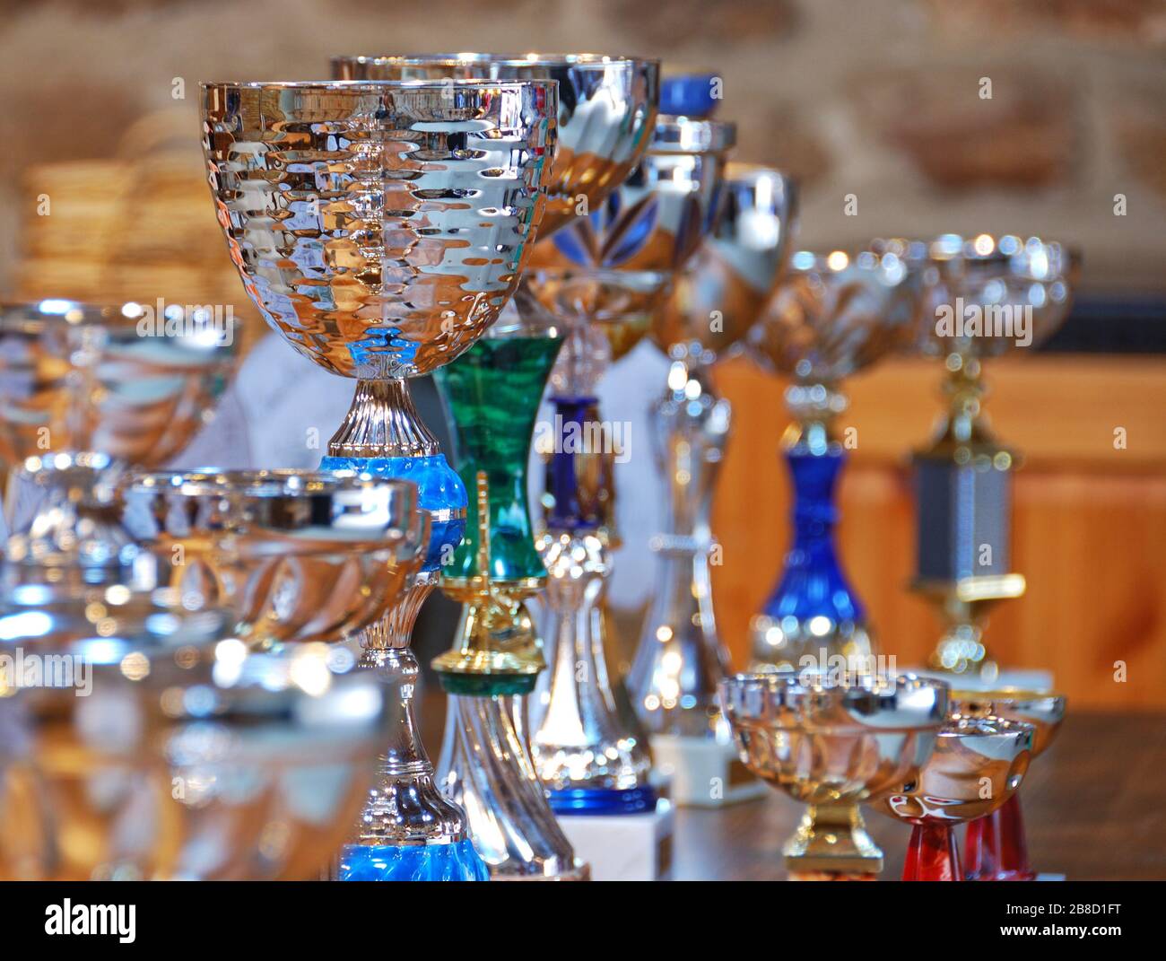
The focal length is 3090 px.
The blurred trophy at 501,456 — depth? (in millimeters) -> about 1389 mm
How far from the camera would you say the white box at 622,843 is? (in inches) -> about 59.2 in
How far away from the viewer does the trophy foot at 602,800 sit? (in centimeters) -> about 152.9 cm
